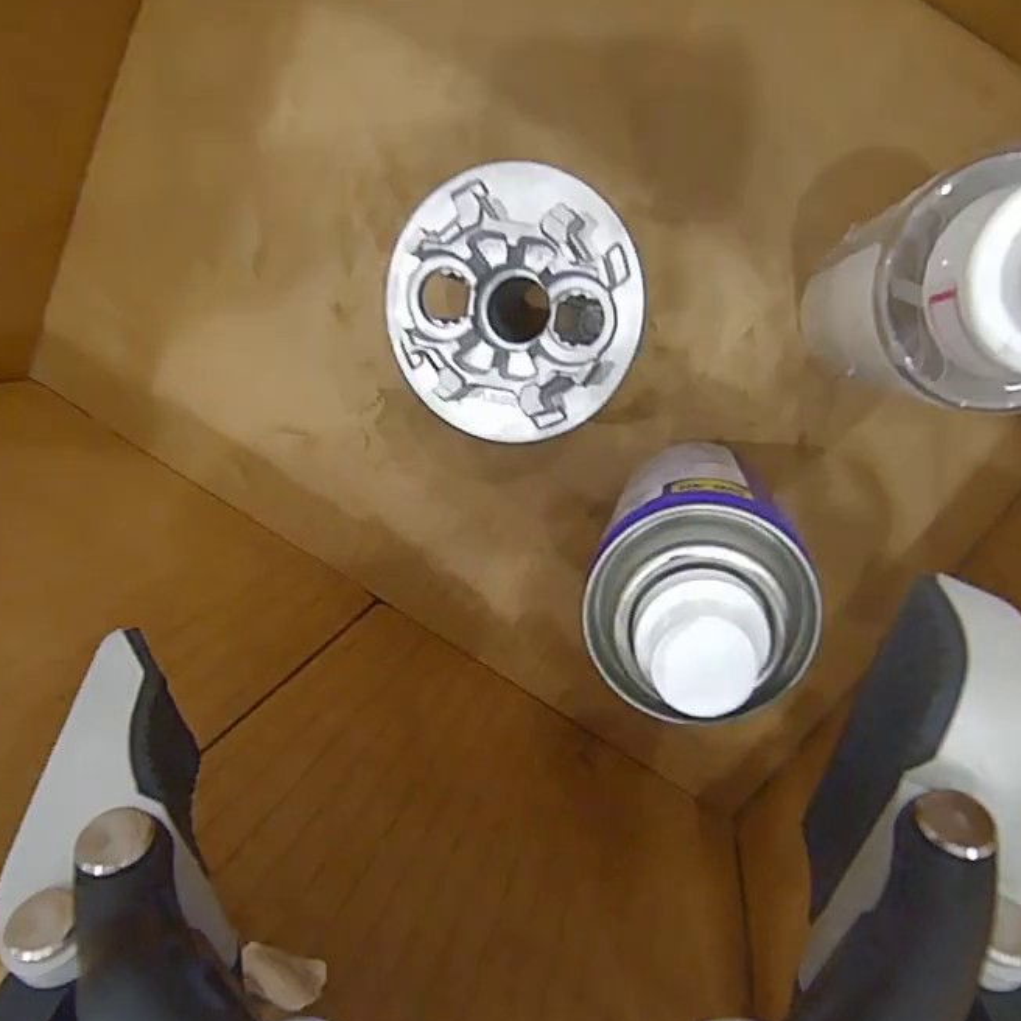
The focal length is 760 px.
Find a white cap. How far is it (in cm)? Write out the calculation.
Position in the image: (702, 632)
Edges: (652, 589), (753, 690)
Apparent span = sqrt((753 - 652)^2 + (690 - 589)^2) = 143 px
True span ≈ 2.5 cm
Depth = focal length * true span / apparent span = 760 * 2.5 / 143 = 13.3 cm
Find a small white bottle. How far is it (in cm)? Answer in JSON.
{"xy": [1020, 273], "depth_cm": 9.0}
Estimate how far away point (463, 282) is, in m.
0.174
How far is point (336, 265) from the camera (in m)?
0.230
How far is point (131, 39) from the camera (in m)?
0.221
